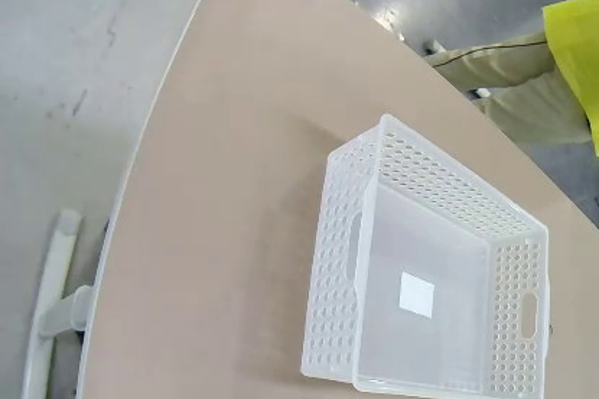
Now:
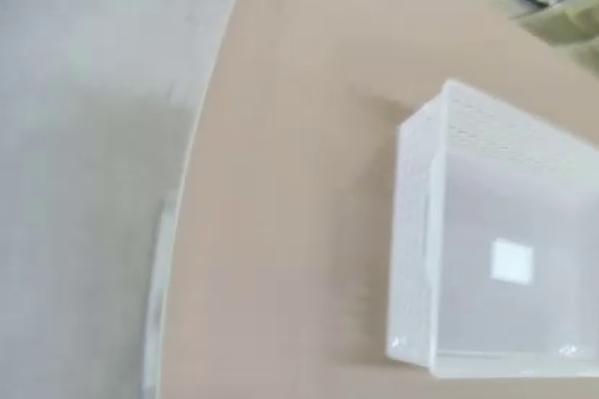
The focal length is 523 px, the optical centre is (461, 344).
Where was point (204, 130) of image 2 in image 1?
[152, 128]
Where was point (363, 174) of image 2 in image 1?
[291, 195]
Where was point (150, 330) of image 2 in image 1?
[33, 351]
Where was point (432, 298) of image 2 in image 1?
[358, 314]
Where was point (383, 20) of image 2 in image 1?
[323, 53]
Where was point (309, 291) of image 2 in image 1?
[234, 302]
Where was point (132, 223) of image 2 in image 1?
[25, 236]
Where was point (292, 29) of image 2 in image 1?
[244, 46]
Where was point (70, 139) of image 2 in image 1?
out of view
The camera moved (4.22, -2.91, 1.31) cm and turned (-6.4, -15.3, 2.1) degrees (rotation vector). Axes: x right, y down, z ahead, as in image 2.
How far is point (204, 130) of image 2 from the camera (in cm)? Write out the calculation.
Match in image 1: (152, 128)
Lens distortion: too large to triangulate
Depth by eye ≈ 30.7 cm
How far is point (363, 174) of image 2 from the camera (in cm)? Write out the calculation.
Match in image 1: (291, 195)
Lens distortion: too large to triangulate
Depth by eye ≈ 38.8 cm
